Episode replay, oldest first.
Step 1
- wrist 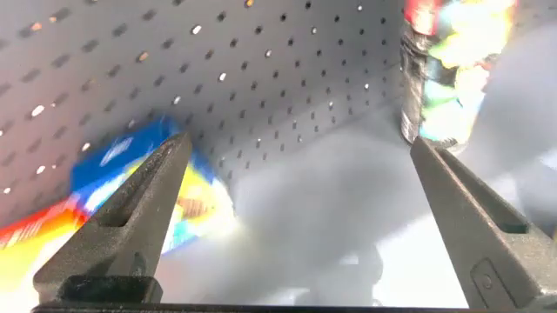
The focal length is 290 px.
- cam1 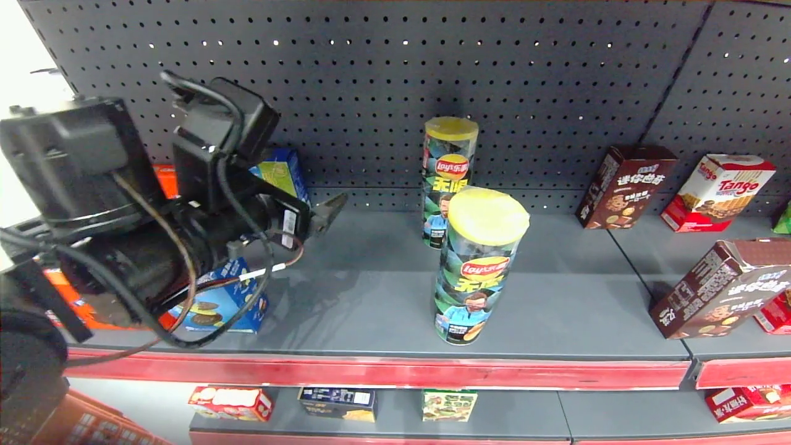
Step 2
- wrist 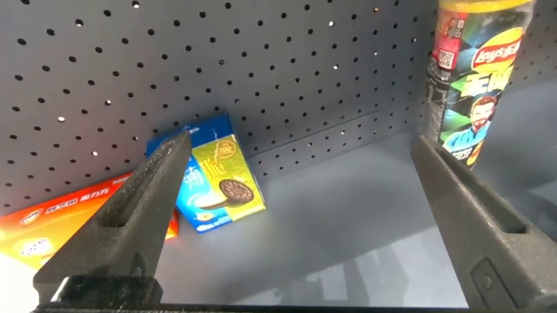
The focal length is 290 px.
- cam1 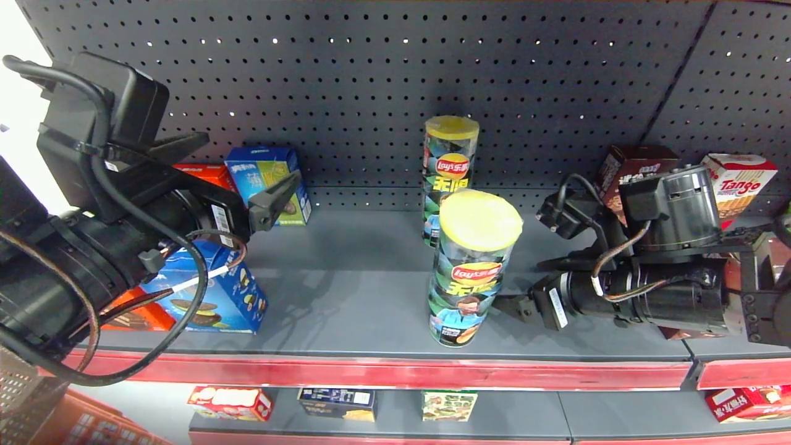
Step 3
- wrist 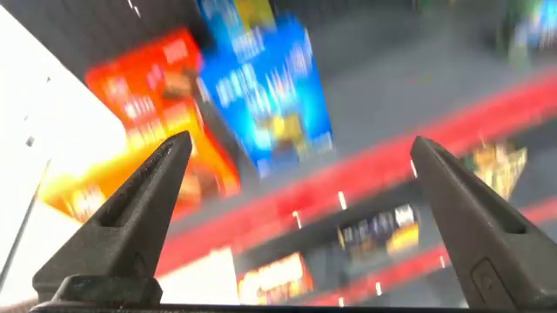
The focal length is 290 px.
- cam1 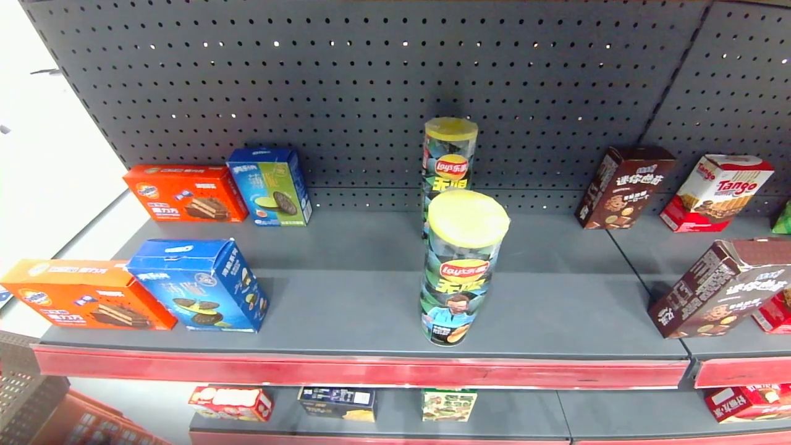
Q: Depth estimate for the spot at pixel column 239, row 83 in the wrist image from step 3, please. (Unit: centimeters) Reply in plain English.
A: 22.5 cm.
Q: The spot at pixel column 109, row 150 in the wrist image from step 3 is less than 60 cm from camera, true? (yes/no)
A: Yes
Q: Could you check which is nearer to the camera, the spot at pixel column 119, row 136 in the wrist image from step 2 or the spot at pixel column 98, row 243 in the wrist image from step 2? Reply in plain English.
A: It looks like the spot at pixel column 98, row 243 in the wrist image from step 2 is nearer.
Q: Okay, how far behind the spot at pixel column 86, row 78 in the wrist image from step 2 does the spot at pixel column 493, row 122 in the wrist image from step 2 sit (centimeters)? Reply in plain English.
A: Roughly 16.1 cm farther from the camera.
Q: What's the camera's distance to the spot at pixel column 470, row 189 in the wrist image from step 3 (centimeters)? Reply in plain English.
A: Maybe 8.7 cm.
